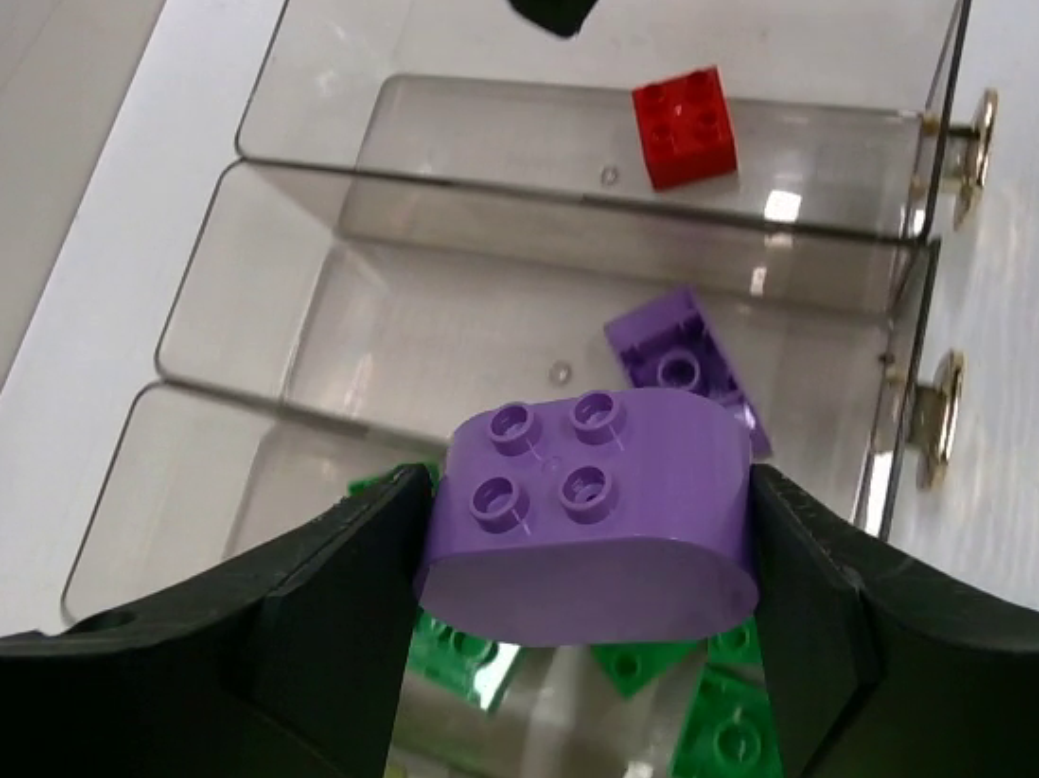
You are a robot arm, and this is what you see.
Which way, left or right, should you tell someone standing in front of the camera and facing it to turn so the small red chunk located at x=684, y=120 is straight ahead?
Left.
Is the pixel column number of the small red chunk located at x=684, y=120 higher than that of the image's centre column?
Yes.
